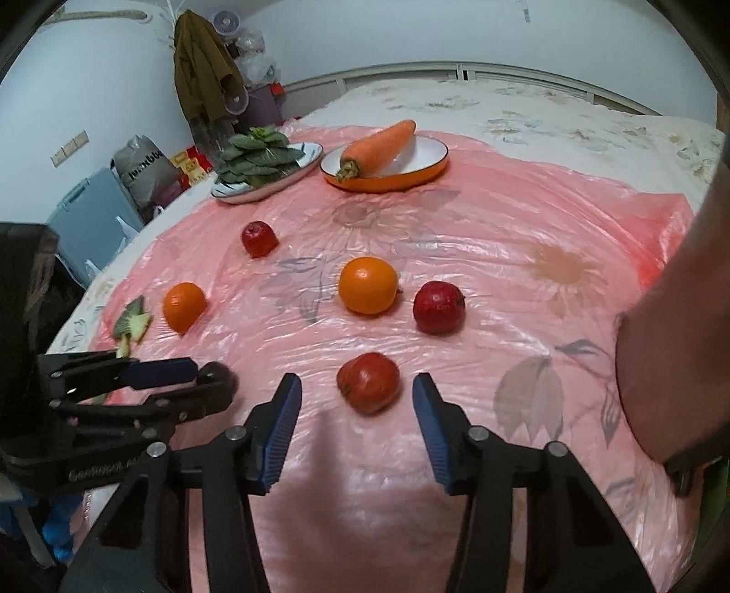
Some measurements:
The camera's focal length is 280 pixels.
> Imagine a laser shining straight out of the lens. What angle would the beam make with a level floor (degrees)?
48°.
